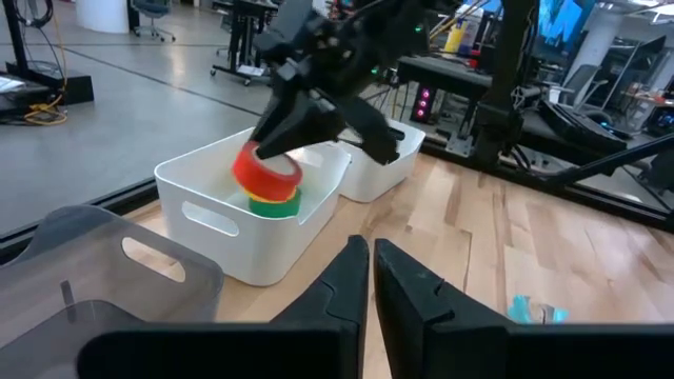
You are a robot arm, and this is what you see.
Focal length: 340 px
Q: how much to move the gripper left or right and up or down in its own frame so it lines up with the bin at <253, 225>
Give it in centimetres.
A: 8.3 centimetres to the left, then 6.7 centimetres down.
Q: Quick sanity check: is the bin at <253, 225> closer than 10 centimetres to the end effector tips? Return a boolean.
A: False
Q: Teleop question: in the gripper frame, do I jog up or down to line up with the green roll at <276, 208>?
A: Down.
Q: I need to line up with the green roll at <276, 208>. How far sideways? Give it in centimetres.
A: 8.4 centimetres to the left.
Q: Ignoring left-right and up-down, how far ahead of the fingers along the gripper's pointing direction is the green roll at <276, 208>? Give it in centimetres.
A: About 26.6 centimetres.
